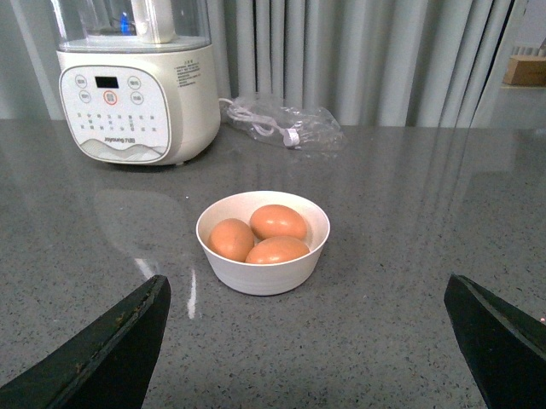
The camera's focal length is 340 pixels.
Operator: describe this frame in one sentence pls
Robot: A white bowl holding three brown eggs sits between two dark gripper fingers, with a white kitchen appliance, a bundled cable in a clear plastic bag and a pale curtain behind it.
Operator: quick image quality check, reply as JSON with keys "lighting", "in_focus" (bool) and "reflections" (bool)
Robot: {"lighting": "soft and fairly even", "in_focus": true, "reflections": true}
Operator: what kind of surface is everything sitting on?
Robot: It's a dark grey, speckled, slightly glossy countertop or tabletop.
Operator: Estimate the distance between the camera and the spot at (x=145, y=156). Roughly is fine. Write numbers in words.
Robot: forty-eight centimetres
Operator: So how far away from us is the spot at (x=427, y=286) in this picture? Roughly is fine. Write numbers in words.
Robot: thirty centimetres
